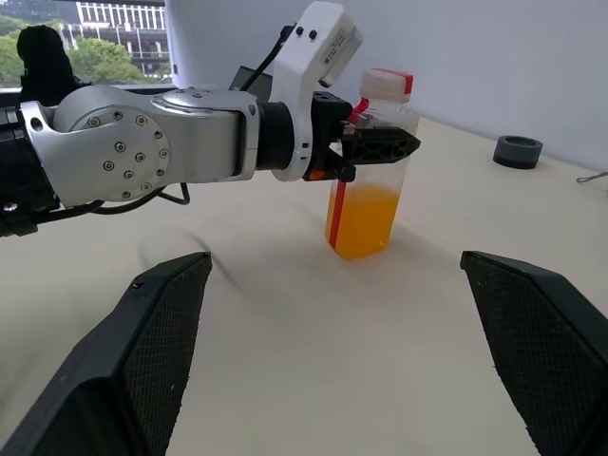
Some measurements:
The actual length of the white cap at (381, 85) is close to 3.6 cm.
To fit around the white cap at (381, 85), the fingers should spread 2.1 cm.
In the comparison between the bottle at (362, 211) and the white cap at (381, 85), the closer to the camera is the white cap.
